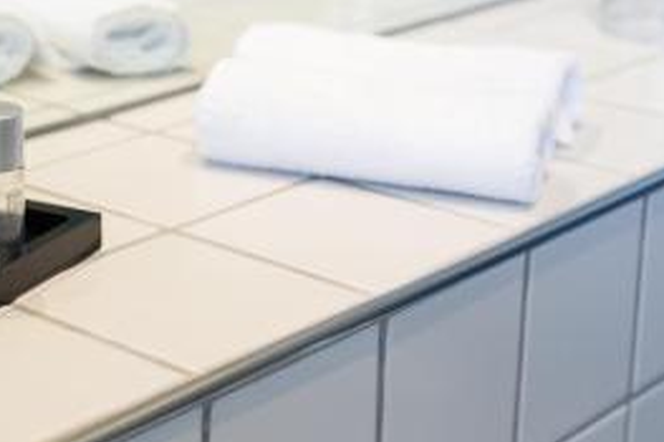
Input: From where this photo was taken, how far away is the rolled white towel near [374, 130], in m? No need to be exact.
Output: 1.16 meters.
Input: What size is the rolled white towel near [374, 130] along its longest edge, in m? No need to be exact.
Output: 0.15 meters.
